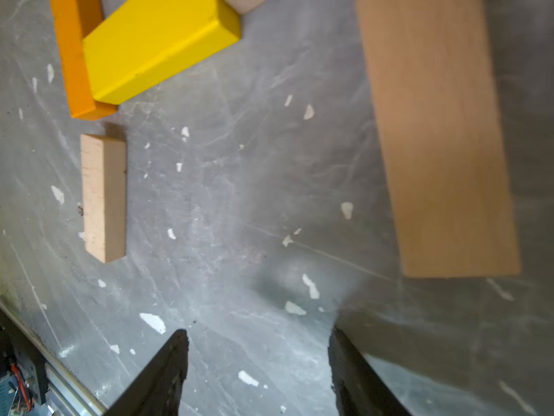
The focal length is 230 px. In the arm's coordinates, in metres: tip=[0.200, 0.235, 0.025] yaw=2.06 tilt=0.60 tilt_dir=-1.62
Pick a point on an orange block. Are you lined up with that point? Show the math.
Orange block: pixel (78, 15)
Going straight down, the gripper lands at: (276, 315)
Error right in the picture: about -0.114 m
Error up in the picture: about 0.142 m
Picture right, in the arm's axes = (cos(yaw), sin(yaw)) = (cos(2.06), sin(2.06)) = (-0.470, 0.883)
Picture up, in the arm's axes = (-sin(yaw), cos(yaw)) = (-0.883, -0.470)
Move = error right * picture right + error up * picture up = -0.114 * (-0.470, 0.883) + 0.142 * (-0.883, -0.470) = (-0.072, -0.167) m
Goal = tip + move = (0.200, 0.235) + (-0.072, -0.167) = (0.128, 0.068) m
Distance to move = sqrt((-0.072)^2 + (-0.167)^2) = 0.182 m
Lined up (within 0.02 m)? 0.182 >= 0.02, so no
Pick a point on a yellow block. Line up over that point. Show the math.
Yellow block: pixel (154, 38)
Going straight down, the gripper lands at: (276, 315)
Error right in the picture: about -0.053 m
Error up in the picture: about 0.118 m
Picture right, in the arm's axes = (cos(yaw), sin(yaw)) = (cos(2.06), sin(2.06)) = (-0.470, 0.883)
Picture up, in the arm's axes = (-sin(yaw), cos(yaw)) = (-0.883, -0.470)
Move = error right * picture right + error up * picture up = -0.053 * (-0.470, 0.883) + 0.118 * (-0.883, -0.470) = (-0.079, -0.102) m
Goal = tip + move = (0.200, 0.235) + (-0.079, -0.102) = (0.121, 0.133) m
Distance to move = sqrt((-0.079)^2 + (-0.102)^2) = 0.129 m
Lined up before moving (within 0.02 m)? 0.129 >= 0.02, so no
